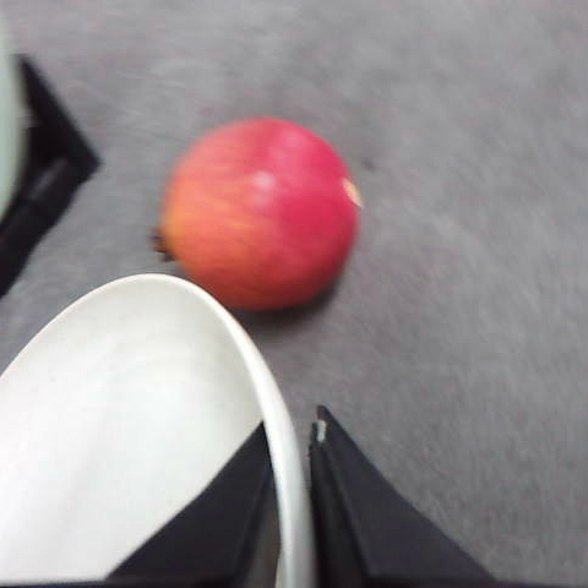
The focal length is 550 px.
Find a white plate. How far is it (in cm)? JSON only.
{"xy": [101, 455], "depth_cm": 20.7}
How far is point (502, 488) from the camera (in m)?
0.184
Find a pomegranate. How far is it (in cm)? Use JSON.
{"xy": [260, 212], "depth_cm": 19.6}
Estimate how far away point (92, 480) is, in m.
0.205
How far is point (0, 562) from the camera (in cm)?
20.9
